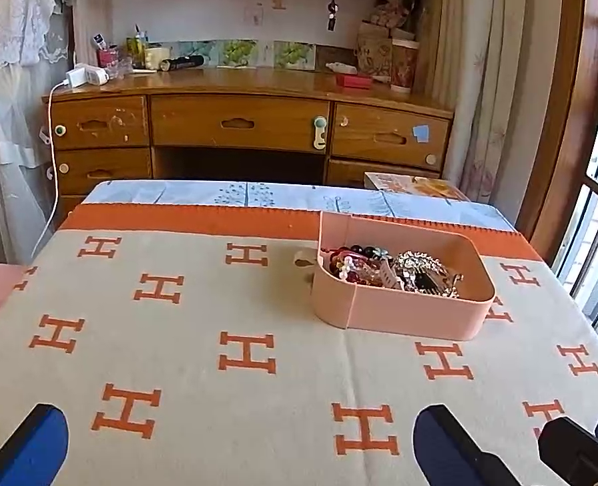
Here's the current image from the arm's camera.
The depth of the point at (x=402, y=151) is 110.9cm.
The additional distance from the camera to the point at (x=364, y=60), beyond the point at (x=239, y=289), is 96.7cm.
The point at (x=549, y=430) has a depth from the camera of 12.2cm.
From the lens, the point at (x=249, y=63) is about 147.4cm away.
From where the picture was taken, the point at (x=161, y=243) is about 45.7cm away.
